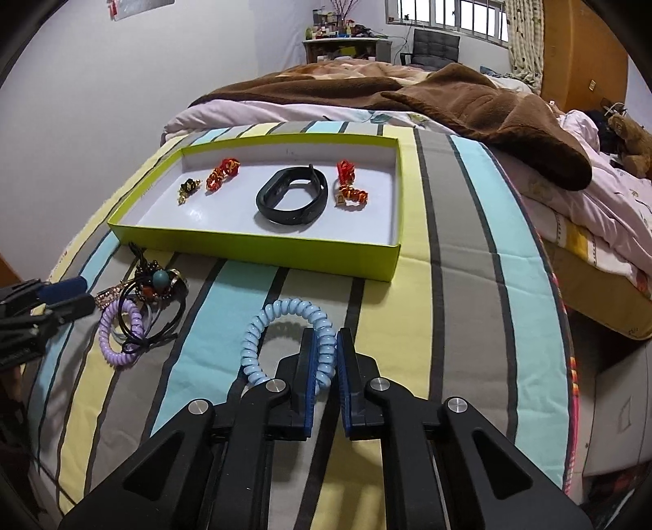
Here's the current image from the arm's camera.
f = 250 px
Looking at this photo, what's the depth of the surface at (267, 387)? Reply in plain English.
I'd say 7.7 centimeters.
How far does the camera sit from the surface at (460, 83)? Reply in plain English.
The camera is 45.3 centimeters from the surface at (460, 83).
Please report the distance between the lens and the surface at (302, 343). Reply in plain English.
Depth: 10.7 centimeters.
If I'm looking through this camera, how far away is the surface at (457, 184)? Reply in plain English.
Roughly 21.8 centimeters.
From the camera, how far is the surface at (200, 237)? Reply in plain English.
I'd say 16.0 centimeters.
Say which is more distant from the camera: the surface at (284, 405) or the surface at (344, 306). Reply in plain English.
I'd go with the surface at (344, 306).
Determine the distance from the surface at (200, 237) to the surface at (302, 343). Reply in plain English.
Approximately 11.0 centimeters.
